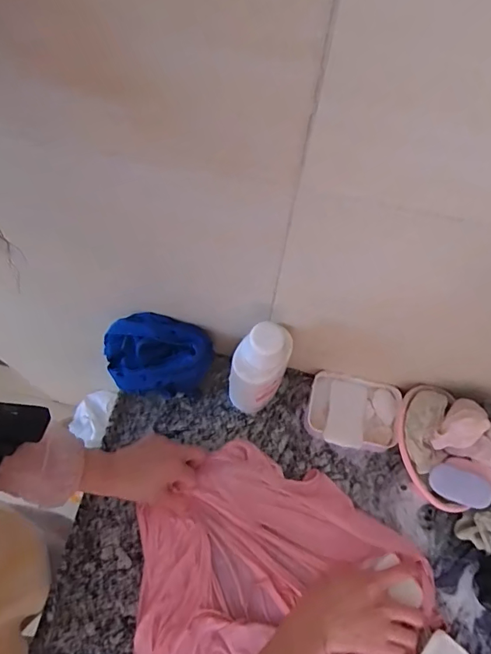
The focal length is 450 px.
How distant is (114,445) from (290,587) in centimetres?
29.5

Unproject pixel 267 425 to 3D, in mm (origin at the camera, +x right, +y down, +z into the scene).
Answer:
(31, 141, 642)

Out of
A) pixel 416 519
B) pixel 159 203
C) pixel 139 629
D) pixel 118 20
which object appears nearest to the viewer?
pixel 118 20

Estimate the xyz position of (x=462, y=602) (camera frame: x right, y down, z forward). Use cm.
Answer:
(27.0, 34.3, 56.0)

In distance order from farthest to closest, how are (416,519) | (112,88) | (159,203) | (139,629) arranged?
1. (416,519)
2. (139,629)
3. (159,203)
4. (112,88)

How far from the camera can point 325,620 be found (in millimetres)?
498

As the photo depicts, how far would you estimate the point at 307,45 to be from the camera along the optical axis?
0.23 meters

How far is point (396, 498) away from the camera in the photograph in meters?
0.61

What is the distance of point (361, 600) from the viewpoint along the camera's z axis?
0.52 m

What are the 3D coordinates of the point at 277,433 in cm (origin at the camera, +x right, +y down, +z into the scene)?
(4.5, 15.1, 63.9)

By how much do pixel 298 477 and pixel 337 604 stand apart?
157 millimetres

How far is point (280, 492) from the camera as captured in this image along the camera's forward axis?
601 mm

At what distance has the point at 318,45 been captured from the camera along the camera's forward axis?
0.739 ft

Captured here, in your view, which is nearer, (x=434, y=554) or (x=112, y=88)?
(x=112, y=88)

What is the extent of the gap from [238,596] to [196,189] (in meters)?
0.49

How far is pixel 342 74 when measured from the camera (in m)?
0.24

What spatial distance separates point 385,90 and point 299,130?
0.05 m

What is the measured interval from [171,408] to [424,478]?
0.35 metres

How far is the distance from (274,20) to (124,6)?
8.0cm

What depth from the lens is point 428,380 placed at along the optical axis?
59.5cm

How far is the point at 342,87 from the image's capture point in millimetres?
249

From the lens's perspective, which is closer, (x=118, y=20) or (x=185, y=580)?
(x=118, y=20)
